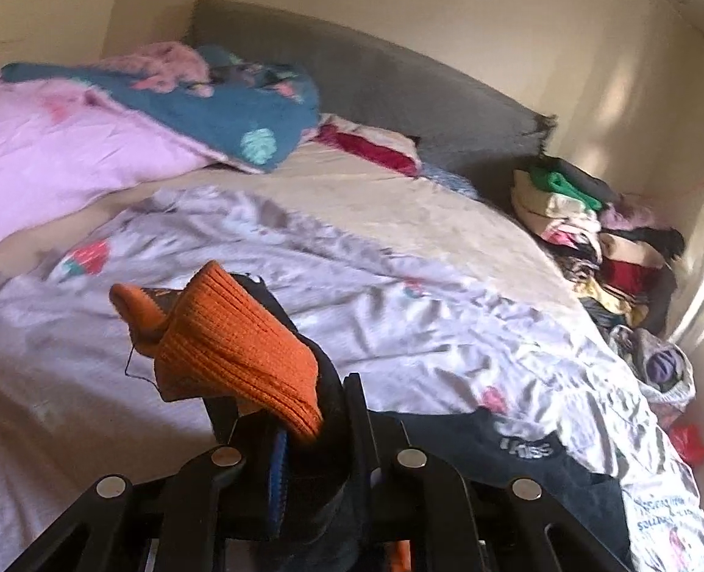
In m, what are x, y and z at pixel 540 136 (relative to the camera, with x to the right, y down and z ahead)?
(1.085, -0.848, 1.825)

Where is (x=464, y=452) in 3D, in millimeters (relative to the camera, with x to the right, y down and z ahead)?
(119, 169, 348)

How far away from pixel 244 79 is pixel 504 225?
1240 millimetres

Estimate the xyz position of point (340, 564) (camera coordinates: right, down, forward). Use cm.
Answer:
(-0.3, 19.8, 21.3)

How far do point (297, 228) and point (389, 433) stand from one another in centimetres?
58.1

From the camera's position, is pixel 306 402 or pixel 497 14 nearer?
pixel 306 402

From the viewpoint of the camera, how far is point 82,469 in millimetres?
198

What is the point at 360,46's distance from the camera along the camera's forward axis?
1702 millimetres

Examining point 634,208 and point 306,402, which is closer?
point 306,402

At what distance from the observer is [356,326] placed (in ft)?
1.578

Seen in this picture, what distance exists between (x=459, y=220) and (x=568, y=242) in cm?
67.9

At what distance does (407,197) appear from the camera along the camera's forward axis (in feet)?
4.174

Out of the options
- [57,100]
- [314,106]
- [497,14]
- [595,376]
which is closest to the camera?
[57,100]

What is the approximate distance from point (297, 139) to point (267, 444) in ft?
3.735

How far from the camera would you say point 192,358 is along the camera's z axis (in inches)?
3.19

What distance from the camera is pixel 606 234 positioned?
5.000 feet

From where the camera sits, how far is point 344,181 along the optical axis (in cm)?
115.1

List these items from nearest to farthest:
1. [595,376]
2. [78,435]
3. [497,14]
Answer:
1. [78,435]
2. [595,376]
3. [497,14]

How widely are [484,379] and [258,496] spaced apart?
48.7 centimetres

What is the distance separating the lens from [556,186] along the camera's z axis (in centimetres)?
154.3

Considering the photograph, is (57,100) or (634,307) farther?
(634,307)

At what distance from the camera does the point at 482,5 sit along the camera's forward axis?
1.672 metres

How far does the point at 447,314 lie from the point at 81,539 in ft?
2.016
